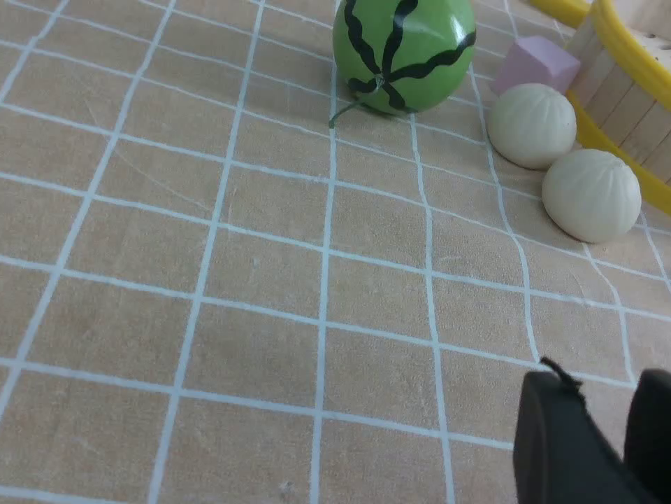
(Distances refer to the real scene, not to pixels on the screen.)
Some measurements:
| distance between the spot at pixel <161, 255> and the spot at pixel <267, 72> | 5.6 inches |
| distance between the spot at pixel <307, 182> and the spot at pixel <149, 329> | 4.2 inches |
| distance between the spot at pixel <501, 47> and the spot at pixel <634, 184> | 7.1 inches |
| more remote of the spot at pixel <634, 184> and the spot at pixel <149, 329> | the spot at pixel <634, 184> |
